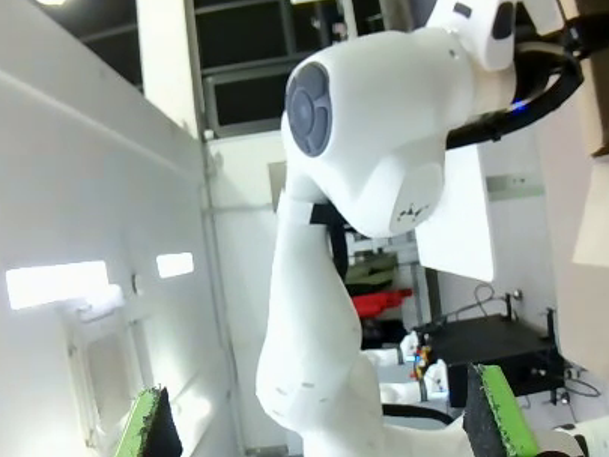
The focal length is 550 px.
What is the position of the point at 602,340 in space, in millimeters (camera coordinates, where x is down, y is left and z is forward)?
(169, -466, 753)

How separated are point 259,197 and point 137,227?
144.5cm

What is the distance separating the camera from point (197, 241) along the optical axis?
3944 mm

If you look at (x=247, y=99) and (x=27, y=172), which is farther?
(x=247, y=99)

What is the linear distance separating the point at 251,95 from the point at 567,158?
353.1cm

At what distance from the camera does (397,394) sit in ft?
7.946

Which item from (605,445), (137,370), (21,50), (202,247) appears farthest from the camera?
(202,247)

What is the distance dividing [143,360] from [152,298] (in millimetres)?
394

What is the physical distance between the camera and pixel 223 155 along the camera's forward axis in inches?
165.58

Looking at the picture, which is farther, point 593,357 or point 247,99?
point 247,99

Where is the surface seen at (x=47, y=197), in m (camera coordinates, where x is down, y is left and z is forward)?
(-0.140, 1.077, 2.117)

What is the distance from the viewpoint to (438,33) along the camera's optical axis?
16.88 inches

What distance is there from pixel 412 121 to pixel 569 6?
318mm

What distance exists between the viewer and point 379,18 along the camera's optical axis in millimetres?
3623

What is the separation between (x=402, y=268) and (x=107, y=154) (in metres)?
2.644

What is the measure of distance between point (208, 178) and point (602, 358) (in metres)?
3.727

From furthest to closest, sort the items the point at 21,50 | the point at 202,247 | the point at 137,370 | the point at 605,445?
1. the point at 202,247
2. the point at 137,370
3. the point at 21,50
4. the point at 605,445

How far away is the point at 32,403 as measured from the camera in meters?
1.815

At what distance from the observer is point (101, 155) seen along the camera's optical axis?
103.35 inches

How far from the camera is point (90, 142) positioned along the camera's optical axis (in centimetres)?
251.6

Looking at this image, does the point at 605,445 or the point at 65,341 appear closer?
the point at 605,445

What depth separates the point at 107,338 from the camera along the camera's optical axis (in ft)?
8.145

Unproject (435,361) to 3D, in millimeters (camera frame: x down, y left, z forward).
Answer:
(595, -591, 2357)
